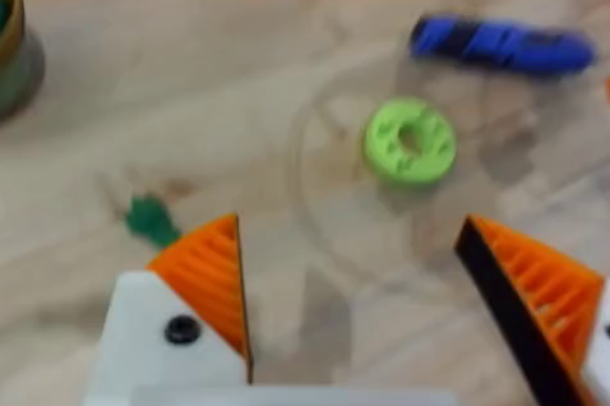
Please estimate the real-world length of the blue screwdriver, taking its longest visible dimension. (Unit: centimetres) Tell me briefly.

About 20.5 centimeters, I think.

